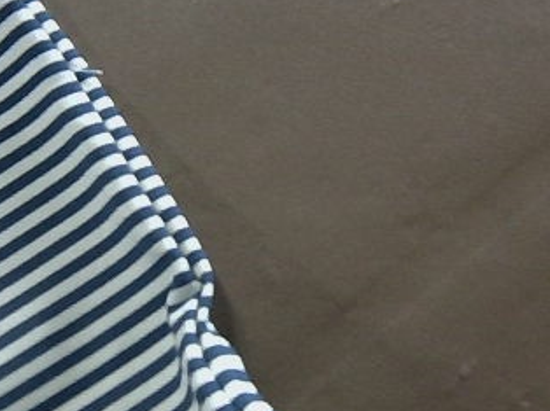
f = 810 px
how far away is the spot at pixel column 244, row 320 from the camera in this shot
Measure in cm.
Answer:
19.9cm
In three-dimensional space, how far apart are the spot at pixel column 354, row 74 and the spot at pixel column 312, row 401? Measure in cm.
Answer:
8.1cm
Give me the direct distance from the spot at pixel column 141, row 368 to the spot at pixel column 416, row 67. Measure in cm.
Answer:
9.9cm
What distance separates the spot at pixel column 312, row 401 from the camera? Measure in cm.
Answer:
19.6cm
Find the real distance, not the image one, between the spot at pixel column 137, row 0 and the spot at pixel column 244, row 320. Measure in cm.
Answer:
8.7cm
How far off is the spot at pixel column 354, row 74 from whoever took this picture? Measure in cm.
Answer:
20.3cm
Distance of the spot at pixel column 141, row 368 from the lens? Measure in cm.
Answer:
19.3cm
